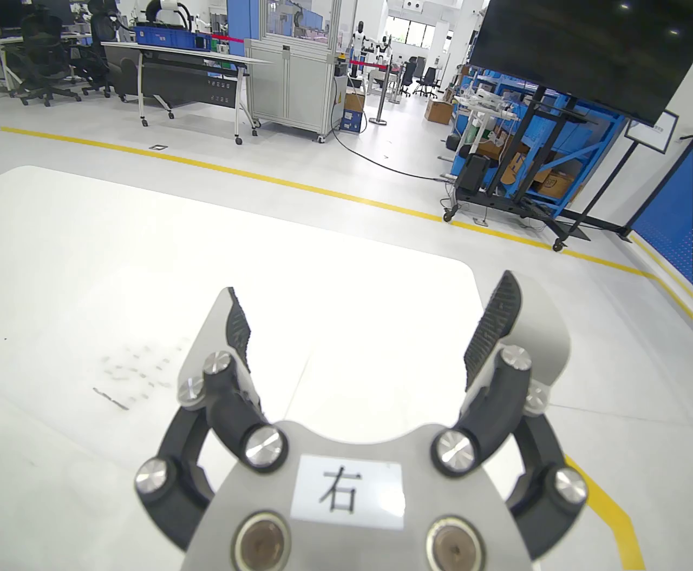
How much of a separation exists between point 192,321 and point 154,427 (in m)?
0.122

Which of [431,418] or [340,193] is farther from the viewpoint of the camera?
[340,193]

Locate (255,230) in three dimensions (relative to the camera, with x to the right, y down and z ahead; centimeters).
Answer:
(-17.0, -6.8, 46.8)

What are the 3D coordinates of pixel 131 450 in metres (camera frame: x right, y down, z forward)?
(-0.198, 0.166, 0.213)

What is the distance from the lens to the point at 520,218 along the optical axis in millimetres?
2309

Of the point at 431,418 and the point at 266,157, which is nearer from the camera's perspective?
the point at 431,418

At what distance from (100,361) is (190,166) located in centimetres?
217.3

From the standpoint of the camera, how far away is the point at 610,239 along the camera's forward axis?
2.310m

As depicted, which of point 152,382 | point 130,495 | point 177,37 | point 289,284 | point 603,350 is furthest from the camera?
point 177,37

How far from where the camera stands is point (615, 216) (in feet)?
7.992

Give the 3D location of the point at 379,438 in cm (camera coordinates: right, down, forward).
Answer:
(3.0, 17.4, 25.8)

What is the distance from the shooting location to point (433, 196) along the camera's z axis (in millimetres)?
2349

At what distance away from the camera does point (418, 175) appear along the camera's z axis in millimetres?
2647

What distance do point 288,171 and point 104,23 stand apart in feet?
9.474

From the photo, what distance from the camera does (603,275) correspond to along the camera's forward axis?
5.978ft

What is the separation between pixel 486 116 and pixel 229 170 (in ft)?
7.581

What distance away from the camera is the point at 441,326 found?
37.8 centimetres

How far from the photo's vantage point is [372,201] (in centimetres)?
208.6

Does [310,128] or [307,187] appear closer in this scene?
[307,187]

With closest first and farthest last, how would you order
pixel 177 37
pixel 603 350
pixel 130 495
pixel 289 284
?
pixel 130 495
pixel 289 284
pixel 603 350
pixel 177 37

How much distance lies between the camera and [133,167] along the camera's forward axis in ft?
6.012

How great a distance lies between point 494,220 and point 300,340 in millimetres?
2317

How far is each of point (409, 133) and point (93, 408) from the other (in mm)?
4226
